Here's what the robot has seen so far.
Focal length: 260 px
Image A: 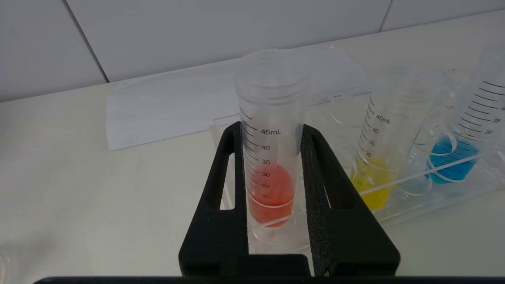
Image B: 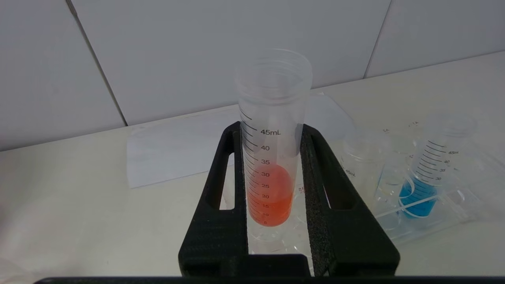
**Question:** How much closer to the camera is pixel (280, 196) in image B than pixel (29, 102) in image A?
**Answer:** 15.9 centimetres

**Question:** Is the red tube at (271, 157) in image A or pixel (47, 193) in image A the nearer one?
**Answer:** the red tube at (271, 157) in image A

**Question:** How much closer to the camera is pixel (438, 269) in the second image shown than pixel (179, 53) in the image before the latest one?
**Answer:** 9.1 centimetres

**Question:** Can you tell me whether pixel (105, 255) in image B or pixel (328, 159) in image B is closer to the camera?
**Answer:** pixel (328, 159) in image B

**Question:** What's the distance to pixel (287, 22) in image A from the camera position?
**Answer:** 33.4 centimetres

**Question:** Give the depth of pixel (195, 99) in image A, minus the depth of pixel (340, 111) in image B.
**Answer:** -8.6 centimetres

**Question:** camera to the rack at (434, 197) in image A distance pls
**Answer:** 21.8 centimetres

